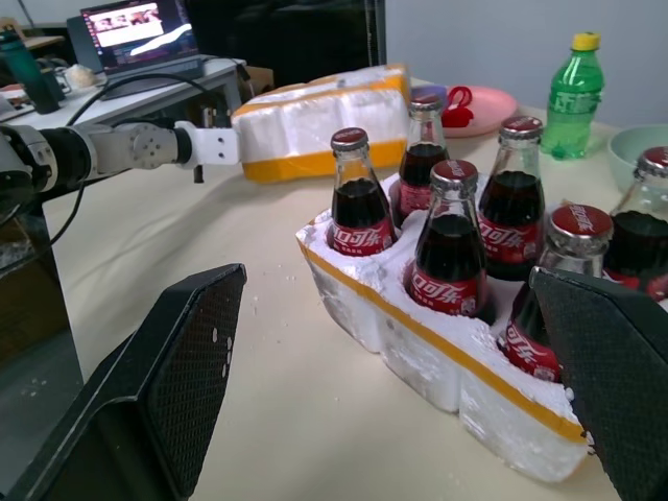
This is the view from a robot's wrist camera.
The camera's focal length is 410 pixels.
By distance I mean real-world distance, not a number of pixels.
The spot at (454, 113) from the spot at (418, 192), distance?
Answer: About 37.7 centimeters.
Roughly how much farther back than the spot at (147, 453) is the spot at (426, 340)?
Answer: About 19.9 centimeters.
What is the distance between the spot at (147, 453) and the spot at (534, 481), measured point to point?
Answer: About 28.8 centimeters.
camera to the spot at (534, 481) distance pls
Answer: About 26.6 centimeters.
Distance of the spot at (474, 453) from the lens?
Answer: About 28.7 centimeters.
